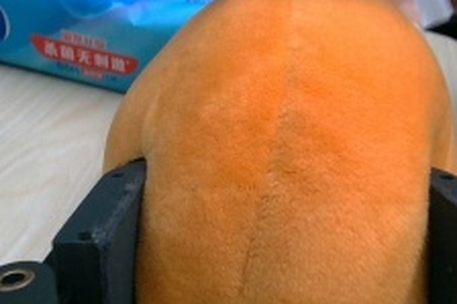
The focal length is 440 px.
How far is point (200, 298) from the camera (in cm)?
7.4
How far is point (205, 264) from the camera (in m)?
0.074
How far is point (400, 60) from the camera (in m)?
0.088
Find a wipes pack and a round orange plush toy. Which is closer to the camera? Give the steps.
Wipes pack: pixel (52, 5), depth ≈ 23.3 cm
Round orange plush toy: pixel (286, 117), depth ≈ 7.7 cm
Comparison: 7.7 < 23.3
Answer: round orange plush toy
